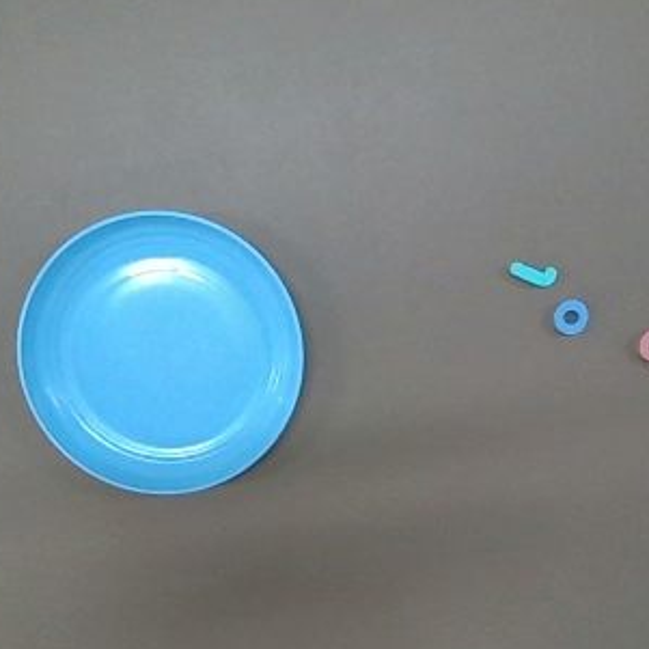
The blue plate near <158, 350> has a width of 20.0 cm.
